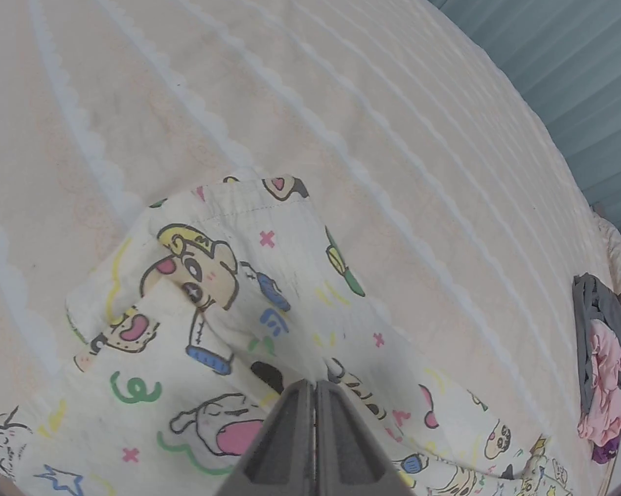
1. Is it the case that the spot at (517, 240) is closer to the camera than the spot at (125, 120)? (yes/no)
no
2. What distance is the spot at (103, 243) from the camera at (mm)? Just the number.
112
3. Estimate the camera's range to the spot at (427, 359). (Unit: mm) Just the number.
164
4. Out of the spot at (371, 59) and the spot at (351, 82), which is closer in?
spot at (351, 82)
